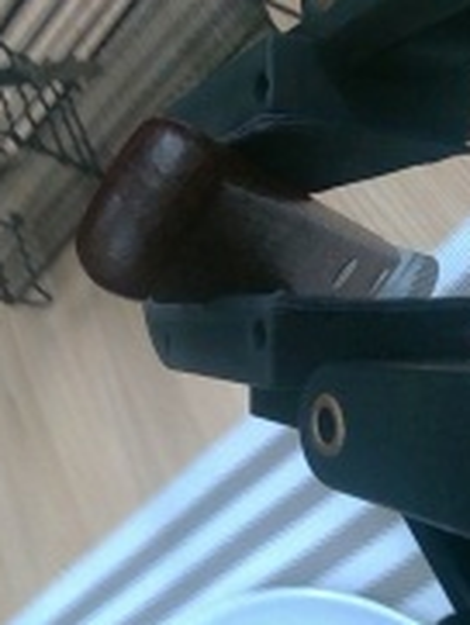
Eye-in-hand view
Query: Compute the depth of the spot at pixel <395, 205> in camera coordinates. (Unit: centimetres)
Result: 29.6 centimetres
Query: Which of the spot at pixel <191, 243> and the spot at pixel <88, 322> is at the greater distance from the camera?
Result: The spot at pixel <88, 322>
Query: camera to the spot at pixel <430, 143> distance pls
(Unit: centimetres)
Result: 8.6 centimetres
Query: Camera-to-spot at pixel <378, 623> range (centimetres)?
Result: 25.3 centimetres
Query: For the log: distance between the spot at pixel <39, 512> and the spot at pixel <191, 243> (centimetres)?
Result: 34.5 centimetres
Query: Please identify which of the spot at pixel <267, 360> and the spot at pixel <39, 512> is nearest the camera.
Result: The spot at pixel <267, 360>
